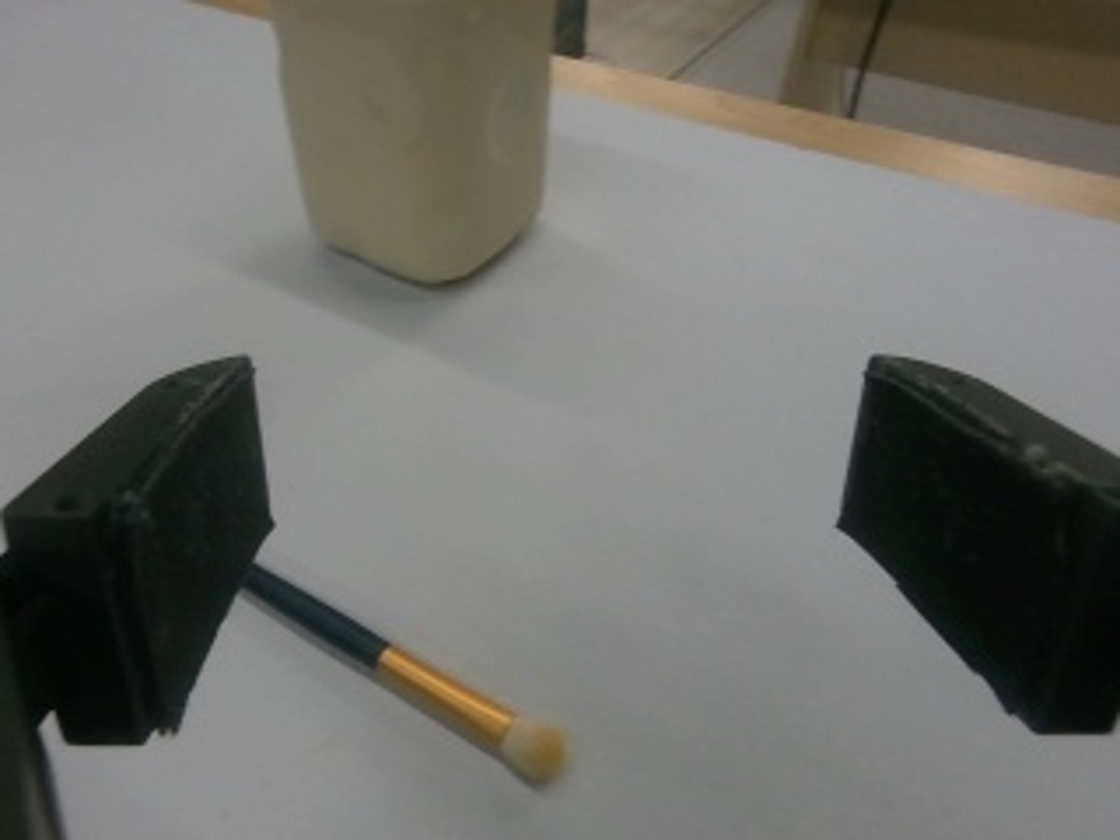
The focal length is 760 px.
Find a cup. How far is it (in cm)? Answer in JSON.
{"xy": [418, 131], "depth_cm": 24.9}
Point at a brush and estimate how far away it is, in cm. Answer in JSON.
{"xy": [407, 677], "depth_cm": 18.1}
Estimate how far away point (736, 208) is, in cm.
34.9
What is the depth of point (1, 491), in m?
0.228
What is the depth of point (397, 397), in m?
0.258
